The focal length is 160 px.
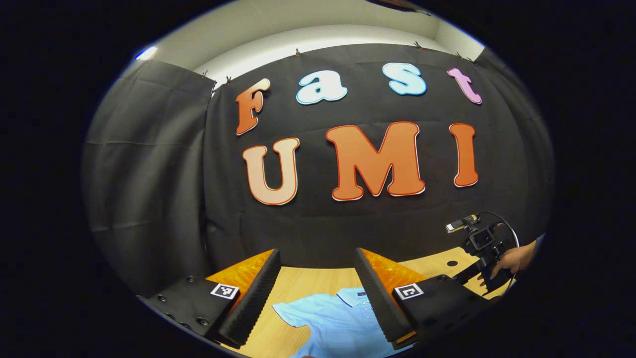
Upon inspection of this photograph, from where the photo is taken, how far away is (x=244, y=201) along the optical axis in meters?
0.754

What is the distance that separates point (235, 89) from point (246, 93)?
159 millimetres

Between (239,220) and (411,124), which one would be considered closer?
(411,124)

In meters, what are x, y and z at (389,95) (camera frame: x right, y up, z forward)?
(0.305, 0.411, 0.527)

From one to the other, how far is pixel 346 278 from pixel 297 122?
0.785 m

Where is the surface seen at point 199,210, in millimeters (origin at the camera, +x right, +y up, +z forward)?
(-694, -190, 740)

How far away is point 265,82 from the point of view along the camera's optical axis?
2.353 ft

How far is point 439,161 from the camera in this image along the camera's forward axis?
49.7cm

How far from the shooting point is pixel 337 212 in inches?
24.43

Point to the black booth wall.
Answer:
[149,164]

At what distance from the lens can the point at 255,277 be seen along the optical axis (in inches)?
3.62

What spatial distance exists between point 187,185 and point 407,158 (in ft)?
3.689

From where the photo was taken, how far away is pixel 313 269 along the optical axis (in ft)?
2.135

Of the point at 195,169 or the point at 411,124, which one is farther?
the point at 195,169

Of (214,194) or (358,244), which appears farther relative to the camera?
(214,194)

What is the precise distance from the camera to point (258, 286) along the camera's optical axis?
3.20 inches

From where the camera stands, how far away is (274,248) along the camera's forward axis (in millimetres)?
713

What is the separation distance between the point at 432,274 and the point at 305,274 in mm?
551
